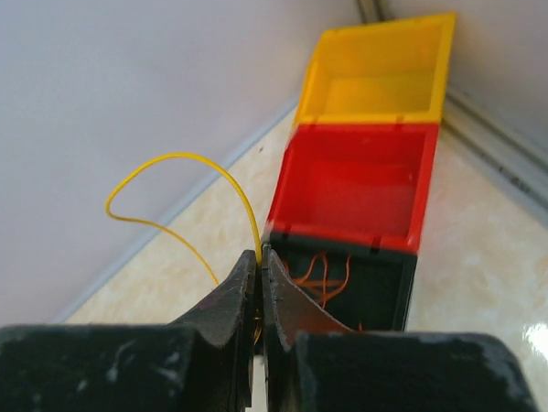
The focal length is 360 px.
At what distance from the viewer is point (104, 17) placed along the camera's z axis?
12.83 inches

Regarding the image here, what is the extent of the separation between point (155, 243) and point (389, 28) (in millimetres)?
424

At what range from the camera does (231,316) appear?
8.1 cm

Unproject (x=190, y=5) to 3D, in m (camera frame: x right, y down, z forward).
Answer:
(-0.083, -0.201, 0.356)

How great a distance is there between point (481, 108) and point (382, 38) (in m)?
0.13

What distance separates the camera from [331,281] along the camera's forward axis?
38.8 centimetres

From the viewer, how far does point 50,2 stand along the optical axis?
298mm

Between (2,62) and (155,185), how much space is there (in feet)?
0.74

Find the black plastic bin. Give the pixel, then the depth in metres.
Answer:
(400,293), 0.293 metres

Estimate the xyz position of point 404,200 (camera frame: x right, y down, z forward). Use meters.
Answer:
(0.142, -0.005, 0.391)

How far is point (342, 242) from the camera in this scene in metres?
0.33

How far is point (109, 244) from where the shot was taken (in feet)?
1.77

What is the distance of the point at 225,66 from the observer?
0.42 metres

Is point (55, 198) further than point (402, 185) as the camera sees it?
Yes

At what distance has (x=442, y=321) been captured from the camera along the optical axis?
1.117 feet

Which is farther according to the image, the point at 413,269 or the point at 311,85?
the point at 311,85

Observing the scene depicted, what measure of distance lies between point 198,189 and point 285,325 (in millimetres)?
480

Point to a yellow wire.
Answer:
(174, 155)

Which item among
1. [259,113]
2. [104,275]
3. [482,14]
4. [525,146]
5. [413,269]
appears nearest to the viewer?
[413,269]
